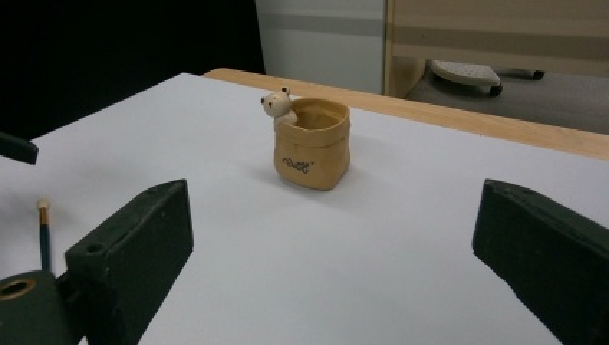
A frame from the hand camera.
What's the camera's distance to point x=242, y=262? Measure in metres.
about 0.273m

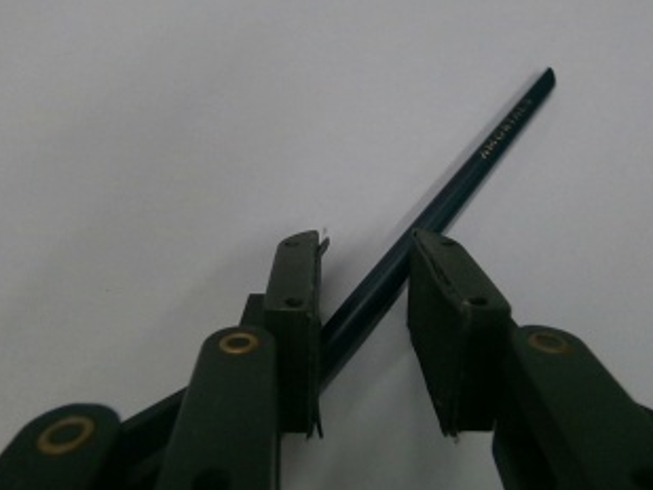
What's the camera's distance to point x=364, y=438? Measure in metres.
about 0.102m

